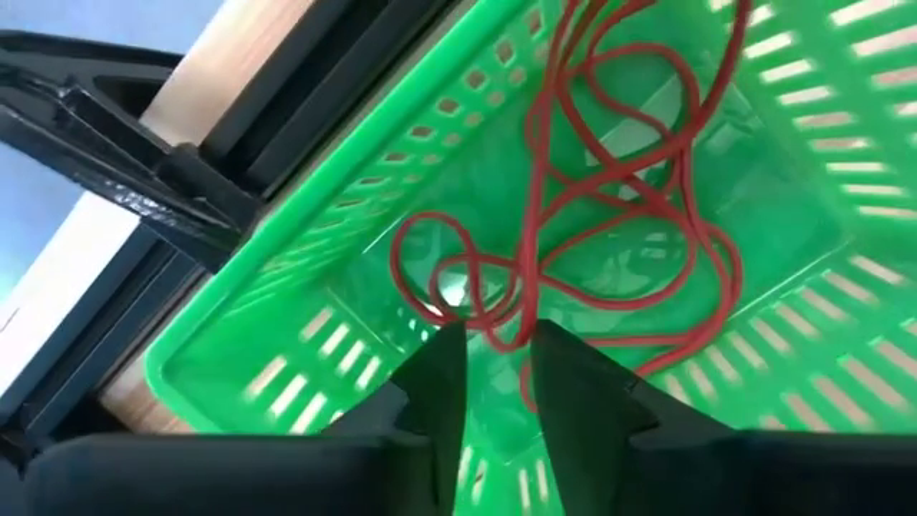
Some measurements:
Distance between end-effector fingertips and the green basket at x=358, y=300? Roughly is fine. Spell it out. Fifty-three millimetres
